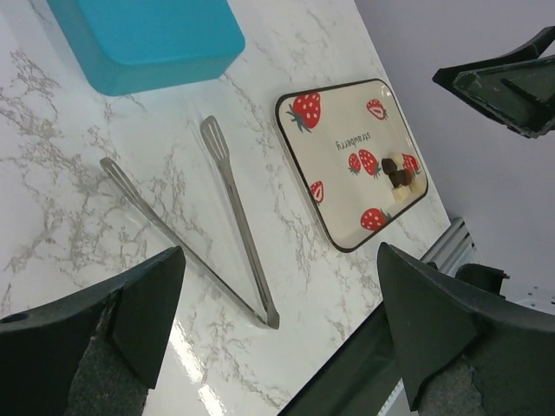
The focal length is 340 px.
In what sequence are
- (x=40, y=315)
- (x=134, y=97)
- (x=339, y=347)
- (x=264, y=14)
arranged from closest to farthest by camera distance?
(x=40, y=315) → (x=134, y=97) → (x=339, y=347) → (x=264, y=14)

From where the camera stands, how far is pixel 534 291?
492 mm

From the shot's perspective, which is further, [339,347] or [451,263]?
[451,263]

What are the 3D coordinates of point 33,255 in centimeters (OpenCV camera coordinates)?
(-22.4, 4.1, 30.2)

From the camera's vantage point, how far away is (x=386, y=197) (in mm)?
649

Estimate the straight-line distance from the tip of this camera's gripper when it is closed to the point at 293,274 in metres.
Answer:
0.335

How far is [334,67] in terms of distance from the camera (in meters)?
0.649

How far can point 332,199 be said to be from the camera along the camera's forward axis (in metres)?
0.555

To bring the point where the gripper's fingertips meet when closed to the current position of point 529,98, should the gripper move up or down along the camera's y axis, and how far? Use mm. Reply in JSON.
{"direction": "up", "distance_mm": 112}

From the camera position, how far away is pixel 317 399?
1.470 ft

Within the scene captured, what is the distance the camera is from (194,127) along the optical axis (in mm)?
433

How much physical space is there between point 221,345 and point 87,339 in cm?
34.0

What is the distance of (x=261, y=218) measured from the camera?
0.464m

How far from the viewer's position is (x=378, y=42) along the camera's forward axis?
2.616ft

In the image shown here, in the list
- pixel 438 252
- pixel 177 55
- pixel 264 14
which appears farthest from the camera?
pixel 438 252

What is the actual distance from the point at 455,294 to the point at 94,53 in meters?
0.376

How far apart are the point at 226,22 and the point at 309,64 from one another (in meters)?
0.221

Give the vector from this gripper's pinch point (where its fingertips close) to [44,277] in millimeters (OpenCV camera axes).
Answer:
(-213, 43, 154)

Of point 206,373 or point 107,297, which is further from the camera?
point 206,373

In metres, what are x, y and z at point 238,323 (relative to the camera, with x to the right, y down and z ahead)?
(-0.054, 0.138, 0.408)

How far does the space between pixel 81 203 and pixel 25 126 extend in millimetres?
87

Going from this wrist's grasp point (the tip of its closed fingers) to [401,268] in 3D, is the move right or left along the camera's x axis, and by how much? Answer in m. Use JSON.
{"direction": "right", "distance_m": 0.043}

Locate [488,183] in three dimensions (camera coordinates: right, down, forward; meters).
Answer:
(0.464, -0.058, 0.759)

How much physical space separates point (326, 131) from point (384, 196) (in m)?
0.172

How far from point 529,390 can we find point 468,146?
0.807 metres

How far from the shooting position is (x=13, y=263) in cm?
29.2

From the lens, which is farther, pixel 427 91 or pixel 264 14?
pixel 427 91
